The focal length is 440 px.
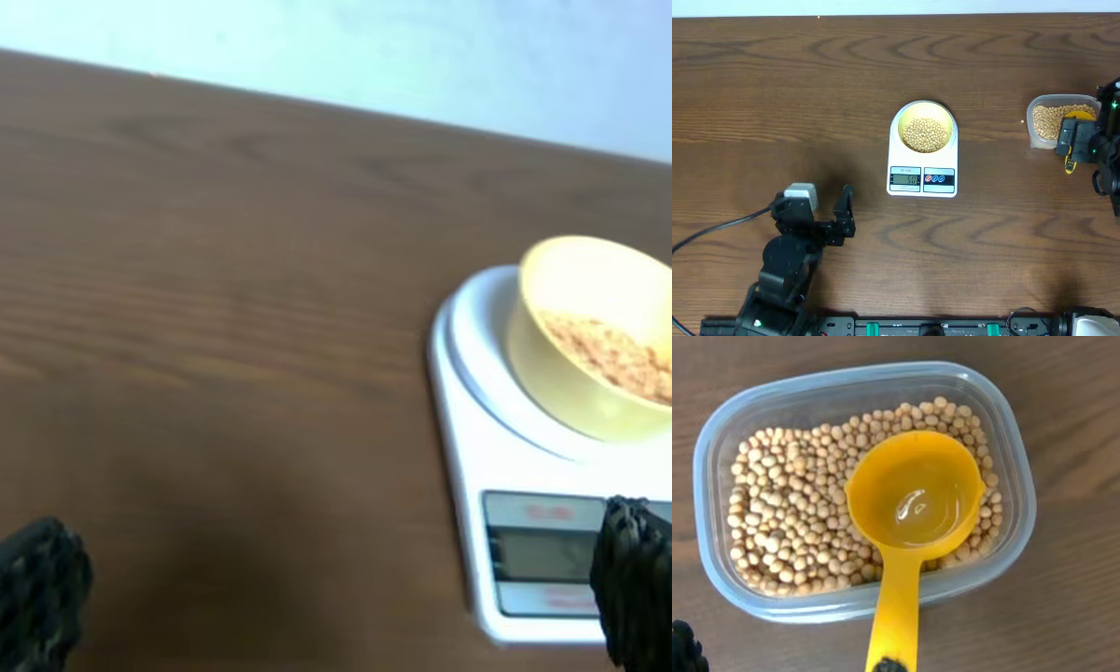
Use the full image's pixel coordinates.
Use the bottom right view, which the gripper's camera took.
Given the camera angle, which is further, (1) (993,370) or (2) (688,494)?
(1) (993,370)

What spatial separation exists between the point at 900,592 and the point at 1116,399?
0.229m

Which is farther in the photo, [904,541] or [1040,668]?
[1040,668]

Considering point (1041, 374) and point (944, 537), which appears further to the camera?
point (1041, 374)

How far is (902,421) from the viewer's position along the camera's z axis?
0.816 feet

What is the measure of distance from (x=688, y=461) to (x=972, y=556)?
192 millimetres

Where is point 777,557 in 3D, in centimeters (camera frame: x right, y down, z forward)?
(-5.7, 2.6, 21.8)

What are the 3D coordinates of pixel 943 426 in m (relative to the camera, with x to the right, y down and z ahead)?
(0.026, -0.043, 0.245)

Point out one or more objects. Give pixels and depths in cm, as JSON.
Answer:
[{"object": "empty bright yellow scoop", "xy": [915, 507], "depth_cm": 23.4}]

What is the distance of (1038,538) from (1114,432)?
3.87 inches

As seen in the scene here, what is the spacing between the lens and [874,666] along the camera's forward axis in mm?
183

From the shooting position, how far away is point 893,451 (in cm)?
22.9

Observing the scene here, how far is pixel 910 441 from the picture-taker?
22.7 centimetres

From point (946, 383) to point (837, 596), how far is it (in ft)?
0.406

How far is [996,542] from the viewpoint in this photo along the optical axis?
0.222 meters

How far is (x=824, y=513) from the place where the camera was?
0.778ft

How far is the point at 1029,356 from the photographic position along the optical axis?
320mm

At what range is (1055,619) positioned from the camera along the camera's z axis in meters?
0.272
